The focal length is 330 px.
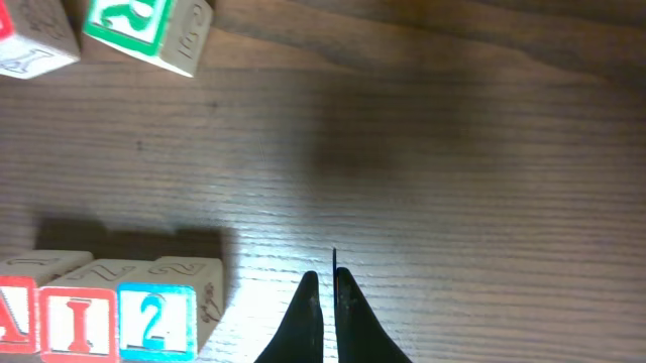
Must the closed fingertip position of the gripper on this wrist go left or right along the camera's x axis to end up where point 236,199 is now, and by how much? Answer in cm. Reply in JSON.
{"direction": "left", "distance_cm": 3.6}

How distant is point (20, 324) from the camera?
12.2 cm

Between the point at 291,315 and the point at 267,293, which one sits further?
the point at 267,293

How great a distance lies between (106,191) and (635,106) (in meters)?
0.230

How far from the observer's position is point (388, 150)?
14.0cm

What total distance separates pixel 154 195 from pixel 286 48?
3.41 inches

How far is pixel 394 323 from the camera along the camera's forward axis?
14.7 cm

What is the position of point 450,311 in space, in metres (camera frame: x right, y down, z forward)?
(0.058, 0.058, 0.145)

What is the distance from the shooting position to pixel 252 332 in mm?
150

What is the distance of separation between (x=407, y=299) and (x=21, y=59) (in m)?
0.186

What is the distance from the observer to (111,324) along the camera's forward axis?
120 millimetres

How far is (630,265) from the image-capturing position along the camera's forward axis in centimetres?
14.0

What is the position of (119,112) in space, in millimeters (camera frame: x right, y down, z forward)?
(-88, -30, 144)

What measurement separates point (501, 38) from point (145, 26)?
5.35 inches

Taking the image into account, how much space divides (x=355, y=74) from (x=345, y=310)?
10.0cm

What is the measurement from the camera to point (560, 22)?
132 mm

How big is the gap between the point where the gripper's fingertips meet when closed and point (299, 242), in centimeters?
5.2

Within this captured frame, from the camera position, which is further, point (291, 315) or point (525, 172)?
point (525, 172)

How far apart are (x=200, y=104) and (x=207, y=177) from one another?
32mm

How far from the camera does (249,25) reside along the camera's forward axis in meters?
0.138

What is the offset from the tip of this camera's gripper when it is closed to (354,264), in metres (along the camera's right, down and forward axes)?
(0.016, 0.003, 0.050)

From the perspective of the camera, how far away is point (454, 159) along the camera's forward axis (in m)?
0.139

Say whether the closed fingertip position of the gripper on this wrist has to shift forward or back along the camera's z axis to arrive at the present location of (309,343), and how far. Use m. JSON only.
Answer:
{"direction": "back", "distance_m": 0.037}

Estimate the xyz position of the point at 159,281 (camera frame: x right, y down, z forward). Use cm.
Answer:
(-5.9, 3.8, 12.0)
